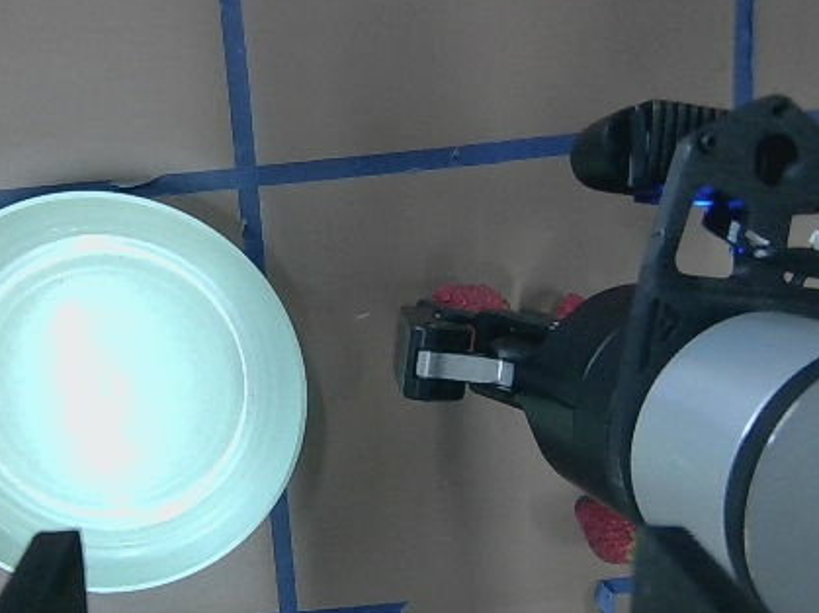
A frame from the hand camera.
Pushing the strawberry at pixel (608,533) from its right side in the image, would it travel toward the middle or the edge of the photo?
(1) the edge
(2) the middle
(2)
If the gripper must move toward the strawberry at pixel (608,533), should it shift right or left in the camera image?
(1) left
(2) right
(2)
